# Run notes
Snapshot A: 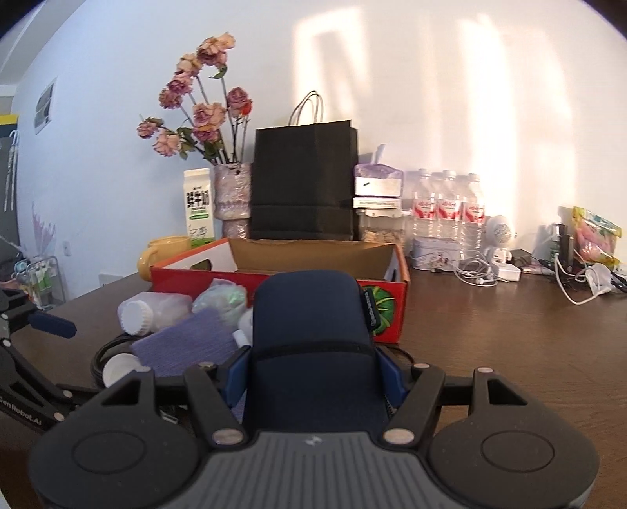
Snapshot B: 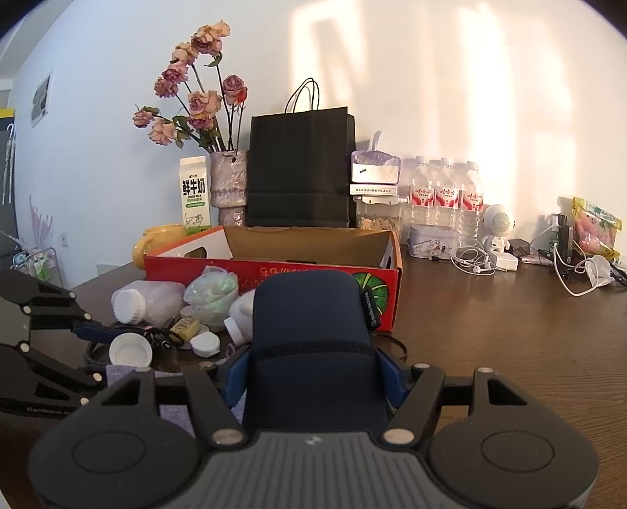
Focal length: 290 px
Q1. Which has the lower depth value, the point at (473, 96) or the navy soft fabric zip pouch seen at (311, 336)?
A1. the navy soft fabric zip pouch seen at (311, 336)

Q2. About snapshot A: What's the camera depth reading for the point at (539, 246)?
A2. 24.2 inches

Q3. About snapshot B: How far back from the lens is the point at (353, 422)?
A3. 4.1 inches

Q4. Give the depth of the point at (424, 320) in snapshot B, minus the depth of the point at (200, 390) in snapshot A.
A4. 10.1 inches

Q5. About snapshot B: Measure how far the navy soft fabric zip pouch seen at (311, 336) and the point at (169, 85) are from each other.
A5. 30.9 inches

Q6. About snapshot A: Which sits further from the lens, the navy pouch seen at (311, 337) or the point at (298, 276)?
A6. the point at (298, 276)

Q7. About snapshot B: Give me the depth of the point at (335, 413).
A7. 4.1 inches

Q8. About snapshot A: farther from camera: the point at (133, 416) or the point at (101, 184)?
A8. the point at (101, 184)

